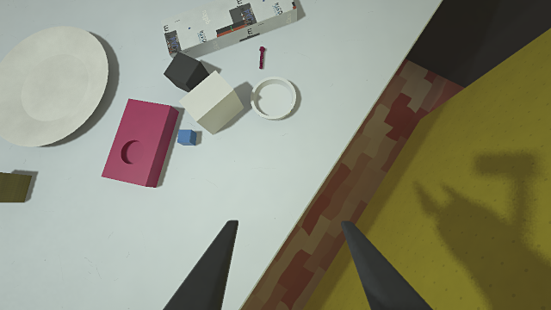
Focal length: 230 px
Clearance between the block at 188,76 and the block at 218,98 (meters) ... 0.025 m
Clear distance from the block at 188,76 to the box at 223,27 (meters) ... 0.011 m
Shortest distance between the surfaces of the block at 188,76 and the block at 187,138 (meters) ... 0.056 m
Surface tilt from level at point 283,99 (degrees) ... 0 degrees
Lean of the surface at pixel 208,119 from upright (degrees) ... 0 degrees
